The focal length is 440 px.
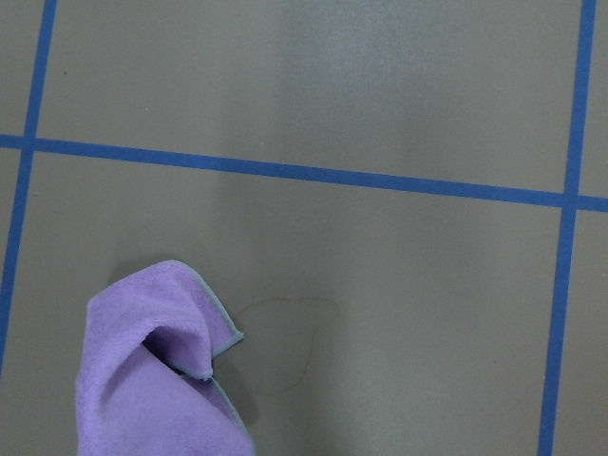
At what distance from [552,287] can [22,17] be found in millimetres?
443

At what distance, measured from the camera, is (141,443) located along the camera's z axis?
25.0 cm

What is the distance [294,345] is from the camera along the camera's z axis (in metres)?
0.32

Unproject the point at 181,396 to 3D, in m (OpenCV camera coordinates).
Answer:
(-0.076, 0.105, 0.270)

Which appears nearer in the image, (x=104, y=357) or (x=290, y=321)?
(x=104, y=357)

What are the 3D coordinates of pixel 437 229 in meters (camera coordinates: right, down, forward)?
(0.094, 0.002, 0.313)

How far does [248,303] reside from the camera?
31.9 cm

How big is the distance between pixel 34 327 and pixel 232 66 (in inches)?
9.59

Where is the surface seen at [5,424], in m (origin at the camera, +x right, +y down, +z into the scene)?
(-0.224, 0.147, 0.325)

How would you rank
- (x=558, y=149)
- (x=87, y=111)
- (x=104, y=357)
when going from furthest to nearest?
(x=87, y=111) → (x=558, y=149) → (x=104, y=357)

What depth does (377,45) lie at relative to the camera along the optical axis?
0.32m

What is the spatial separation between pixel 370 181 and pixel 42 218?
0.25 m

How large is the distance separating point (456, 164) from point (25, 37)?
0.34 meters

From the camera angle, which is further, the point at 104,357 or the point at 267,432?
the point at 267,432

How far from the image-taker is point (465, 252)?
0.31m

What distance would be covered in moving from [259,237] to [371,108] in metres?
0.12

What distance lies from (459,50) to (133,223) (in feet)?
0.89

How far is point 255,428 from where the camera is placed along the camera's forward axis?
0.32m

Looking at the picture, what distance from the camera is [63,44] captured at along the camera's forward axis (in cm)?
33.5

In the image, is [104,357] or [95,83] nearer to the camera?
[104,357]

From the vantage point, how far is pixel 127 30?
332 millimetres

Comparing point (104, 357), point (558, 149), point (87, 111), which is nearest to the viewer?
point (104, 357)

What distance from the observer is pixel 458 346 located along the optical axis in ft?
1.01
